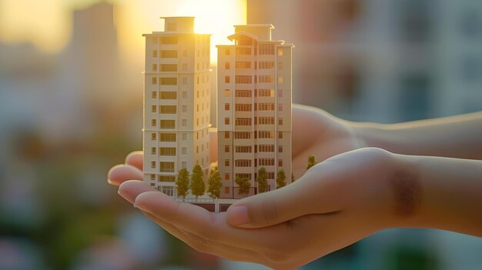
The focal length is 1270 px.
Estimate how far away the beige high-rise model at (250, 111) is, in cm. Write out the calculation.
Edge pixels: (254, 24), (254, 193)
Actual size ≈ 12.0 cm
Size in pixels = 193 - 24 = 169 px
Distance = focal length · actual size / size in pixels = 1270 · 12.0 / 169 = 90.2 cm
